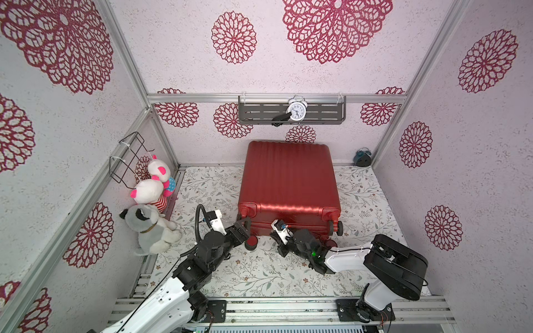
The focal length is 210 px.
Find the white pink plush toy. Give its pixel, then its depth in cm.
(159, 170), 93.7 cm
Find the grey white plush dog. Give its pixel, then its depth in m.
(153, 228), 0.845 m
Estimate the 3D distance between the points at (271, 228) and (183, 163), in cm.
79.1
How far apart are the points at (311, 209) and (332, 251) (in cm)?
16.8
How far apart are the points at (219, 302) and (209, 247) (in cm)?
35.3
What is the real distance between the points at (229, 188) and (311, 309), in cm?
68.0
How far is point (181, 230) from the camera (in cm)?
96.9
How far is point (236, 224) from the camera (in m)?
0.672
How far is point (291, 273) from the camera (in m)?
0.847
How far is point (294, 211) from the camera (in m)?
0.763
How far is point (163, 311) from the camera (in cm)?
49.5
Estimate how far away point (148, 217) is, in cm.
80.8
